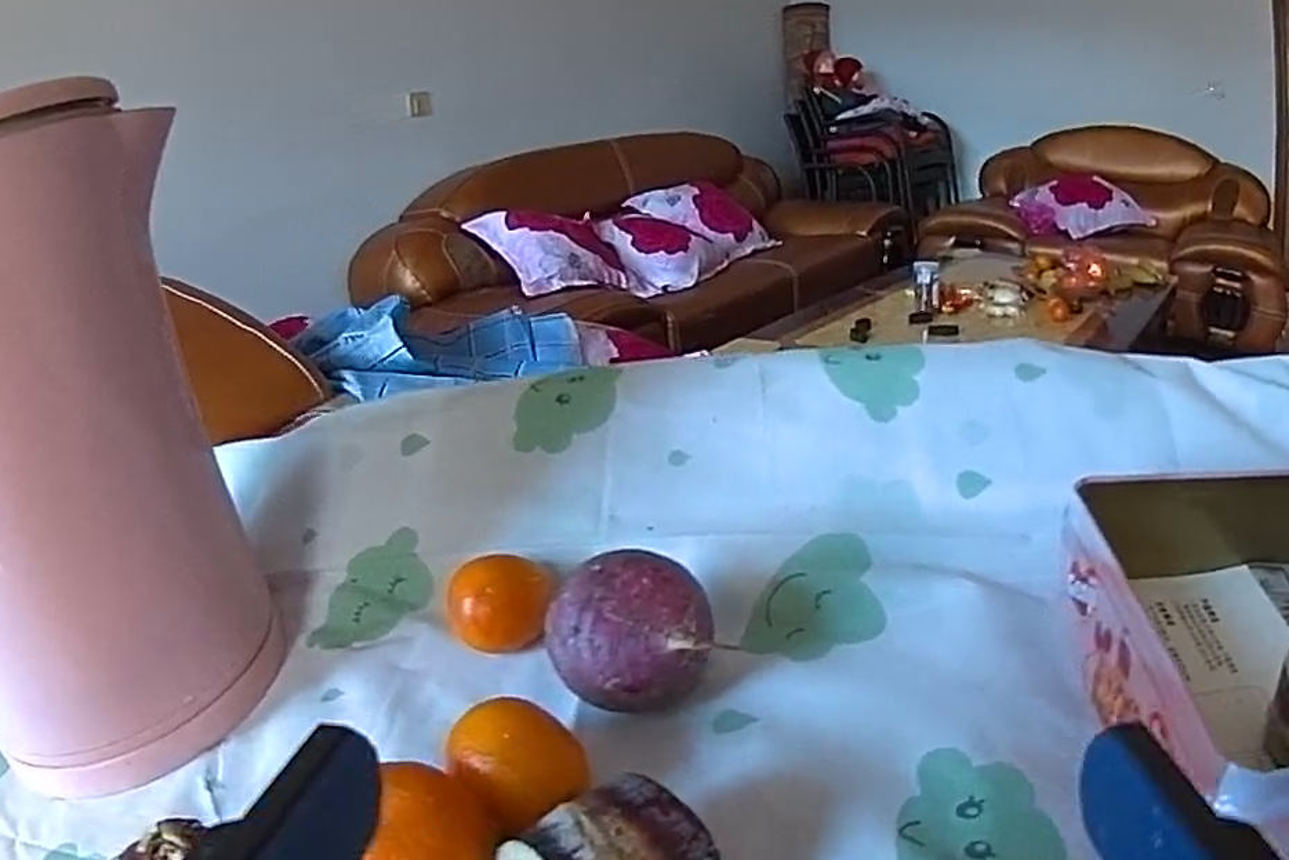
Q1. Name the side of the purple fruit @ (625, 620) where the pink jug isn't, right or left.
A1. right

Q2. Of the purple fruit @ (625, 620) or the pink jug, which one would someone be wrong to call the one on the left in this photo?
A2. the purple fruit

